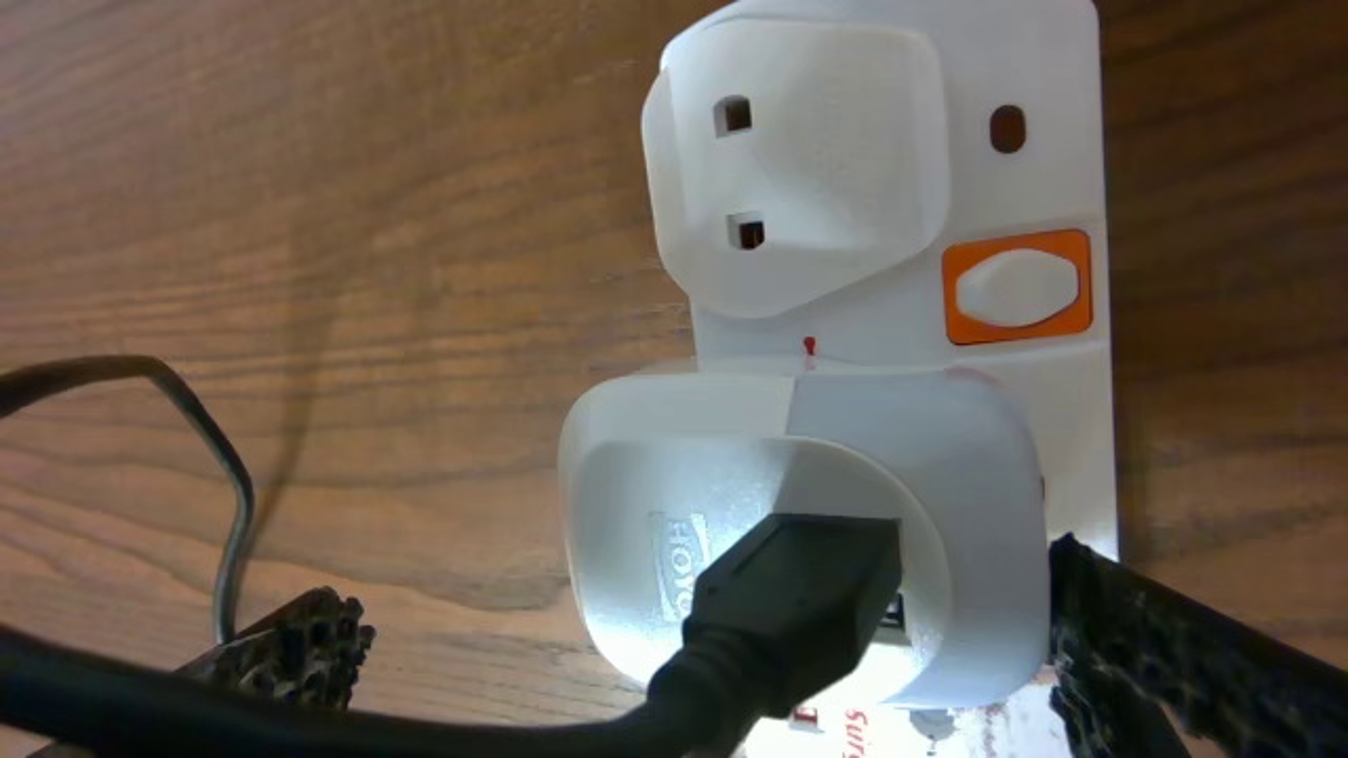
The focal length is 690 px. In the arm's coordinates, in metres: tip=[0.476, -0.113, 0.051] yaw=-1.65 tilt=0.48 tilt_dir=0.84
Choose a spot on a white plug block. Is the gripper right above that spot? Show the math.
White plug block: at (793, 116)
Going straight down, the gripper lands at: (672, 620)
Offset right in the image ≈ 0.009 m
Offset up in the image ≈ 0.073 m
Image right, in the arm's axes = (cos(yaw), sin(yaw)) = (cos(-1.65), sin(-1.65)) = (-0.079, -0.997)
Image up, in the arm's axes = (-sin(yaw), cos(yaw)) = (0.997, -0.079)
Move = offset right × image right + offset up × image up = 0.009 × (-0.079, -0.997) + 0.073 × (0.997, -0.079) = (0.072, -0.015) m
New position = tip + move = (0.476, -0.113) + (0.072, -0.015) = (0.548, -0.128) m
Length of the move = √(0.072² + (-0.015)²) = 0.074 m
Lined up (within 0.02 m)? 0.074 ≥ 0.02, so no
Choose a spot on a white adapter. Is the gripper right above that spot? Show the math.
White adapter: at (873, 127)
Going straight down, the gripper lands at: (672, 620)
Offset right in the image ≈ 0.022 m
Offset up in the image ≈ 0.070 m
Image right, in the arm's axes = (cos(yaw), sin(yaw)) = (cos(-1.65), sin(-1.65)) = (-0.079, -0.997)
Image up, in the arm's axes = (-sin(yaw), cos(yaw)) = (0.997, -0.079)
Move = offset right × image right + offset up × image up = 0.022 × (-0.079, -0.997) + 0.070 × (0.997, -0.079) = (0.068, -0.027) m
New position = tip + move = (0.476, -0.113) + (0.068, -0.027) = (0.544, -0.140) m
Length of the move = √(0.068² + (-0.027)²) = 0.073 m
Lined up (within 0.02 m)? 0.073 ≥ 0.02, so no
